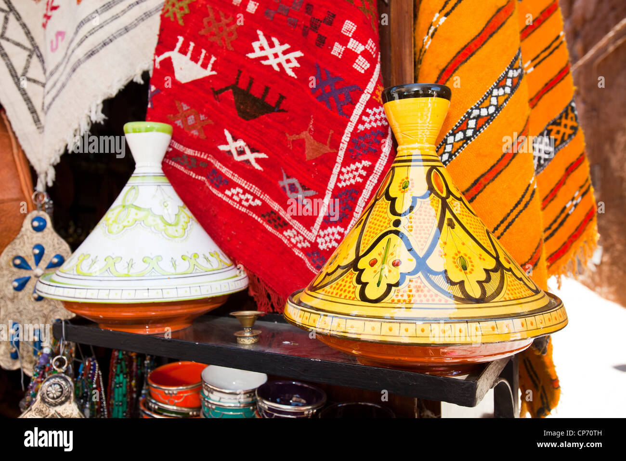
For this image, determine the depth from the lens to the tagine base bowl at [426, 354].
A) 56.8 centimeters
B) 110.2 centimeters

A

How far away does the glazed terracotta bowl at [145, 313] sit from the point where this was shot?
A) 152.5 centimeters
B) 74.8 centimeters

B

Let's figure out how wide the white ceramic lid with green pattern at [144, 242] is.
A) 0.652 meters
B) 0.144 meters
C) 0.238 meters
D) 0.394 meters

C

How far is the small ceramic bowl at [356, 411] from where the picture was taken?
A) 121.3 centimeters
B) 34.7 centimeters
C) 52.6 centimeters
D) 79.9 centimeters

D

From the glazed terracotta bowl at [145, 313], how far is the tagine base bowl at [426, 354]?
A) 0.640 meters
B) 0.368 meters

B

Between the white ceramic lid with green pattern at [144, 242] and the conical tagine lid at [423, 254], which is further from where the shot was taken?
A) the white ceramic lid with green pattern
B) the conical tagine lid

A

